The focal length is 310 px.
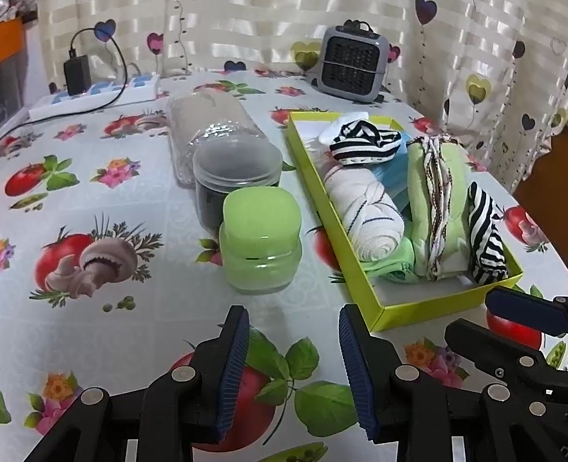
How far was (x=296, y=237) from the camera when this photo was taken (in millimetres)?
189

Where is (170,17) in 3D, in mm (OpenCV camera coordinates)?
(-219, -405, 464)

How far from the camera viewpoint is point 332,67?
19.48 inches

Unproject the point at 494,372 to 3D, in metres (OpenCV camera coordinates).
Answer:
(0.094, 0.064, 0.106)

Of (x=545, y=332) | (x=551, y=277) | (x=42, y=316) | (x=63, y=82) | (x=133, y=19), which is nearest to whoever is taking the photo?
(x=545, y=332)

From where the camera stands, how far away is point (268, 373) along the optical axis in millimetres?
176

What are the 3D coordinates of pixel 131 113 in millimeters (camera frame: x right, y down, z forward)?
(-239, -184, 422)

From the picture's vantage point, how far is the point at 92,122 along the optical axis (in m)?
0.40

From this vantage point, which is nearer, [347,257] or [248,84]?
[347,257]

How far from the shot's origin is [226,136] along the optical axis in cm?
25.1

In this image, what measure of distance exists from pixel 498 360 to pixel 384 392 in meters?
0.08

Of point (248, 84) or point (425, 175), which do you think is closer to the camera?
point (425, 175)

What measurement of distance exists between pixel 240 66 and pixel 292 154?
0.36 meters

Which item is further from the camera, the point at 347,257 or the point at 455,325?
the point at 347,257

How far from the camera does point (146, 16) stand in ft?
1.49

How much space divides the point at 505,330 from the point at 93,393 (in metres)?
0.28

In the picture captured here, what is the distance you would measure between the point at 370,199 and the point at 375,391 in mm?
165

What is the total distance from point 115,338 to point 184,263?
7.9 centimetres

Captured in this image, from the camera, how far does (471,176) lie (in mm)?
378

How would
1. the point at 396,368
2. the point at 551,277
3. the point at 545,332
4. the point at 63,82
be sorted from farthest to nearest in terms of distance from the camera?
the point at 63,82 → the point at 551,277 → the point at 545,332 → the point at 396,368

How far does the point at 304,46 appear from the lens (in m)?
0.58

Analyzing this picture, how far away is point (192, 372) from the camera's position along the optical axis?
0.08 m

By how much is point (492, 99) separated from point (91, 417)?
0.90 meters
